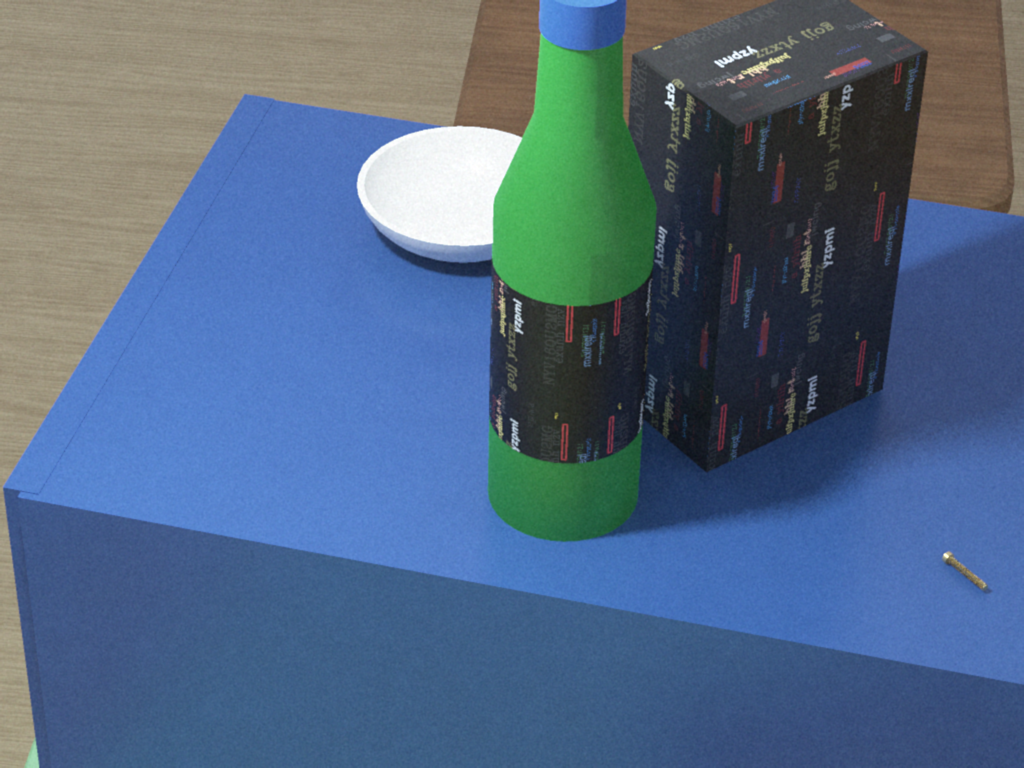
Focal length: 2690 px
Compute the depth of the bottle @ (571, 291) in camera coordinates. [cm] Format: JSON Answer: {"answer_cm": 97.4}
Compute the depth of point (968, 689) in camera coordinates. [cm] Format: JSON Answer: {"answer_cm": 100.2}
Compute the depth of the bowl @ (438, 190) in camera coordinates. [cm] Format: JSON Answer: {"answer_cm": 122.8}
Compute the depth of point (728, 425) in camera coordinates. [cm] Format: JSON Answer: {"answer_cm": 107.5}
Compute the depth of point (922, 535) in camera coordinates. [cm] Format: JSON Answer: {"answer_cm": 105.7}
